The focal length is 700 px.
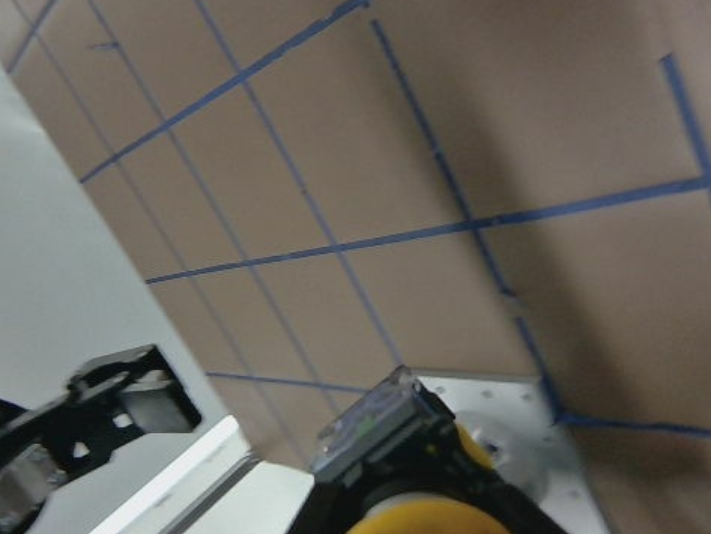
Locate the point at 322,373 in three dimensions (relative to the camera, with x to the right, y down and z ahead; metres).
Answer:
(-0.052, 0.169, 1.104)

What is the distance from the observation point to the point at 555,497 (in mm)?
827

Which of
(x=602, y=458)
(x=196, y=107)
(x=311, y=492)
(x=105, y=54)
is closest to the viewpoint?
(x=311, y=492)

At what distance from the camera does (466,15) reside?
0.562m

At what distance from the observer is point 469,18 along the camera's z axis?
0.561m

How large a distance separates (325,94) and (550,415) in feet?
1.380

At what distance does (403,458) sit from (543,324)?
55.8 centimetres

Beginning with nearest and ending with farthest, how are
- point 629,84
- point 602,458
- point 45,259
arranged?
point 629,84 < point 602,458 < point 45,259

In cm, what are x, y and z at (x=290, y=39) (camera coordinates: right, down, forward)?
(-6.7, -23.4, 72.1)

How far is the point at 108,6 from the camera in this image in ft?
3.041

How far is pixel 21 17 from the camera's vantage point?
112.7 centimetres

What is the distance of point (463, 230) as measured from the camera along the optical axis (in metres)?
0.703

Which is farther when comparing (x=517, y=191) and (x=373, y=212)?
(x=373, y=212)

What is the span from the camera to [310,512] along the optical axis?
14.0 cm

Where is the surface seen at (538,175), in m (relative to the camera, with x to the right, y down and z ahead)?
(0.158, -0.079, 0.601)

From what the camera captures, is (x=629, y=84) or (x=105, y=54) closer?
(x=629, y=84)

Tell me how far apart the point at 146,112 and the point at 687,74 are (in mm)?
771

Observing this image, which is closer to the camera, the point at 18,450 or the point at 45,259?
the point at 18,450

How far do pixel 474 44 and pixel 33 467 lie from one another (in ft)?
1.451

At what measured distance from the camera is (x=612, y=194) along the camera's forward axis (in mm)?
561

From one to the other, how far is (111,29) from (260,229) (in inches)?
13.31

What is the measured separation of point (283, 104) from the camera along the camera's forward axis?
0.791m

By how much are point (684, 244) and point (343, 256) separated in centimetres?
43.4
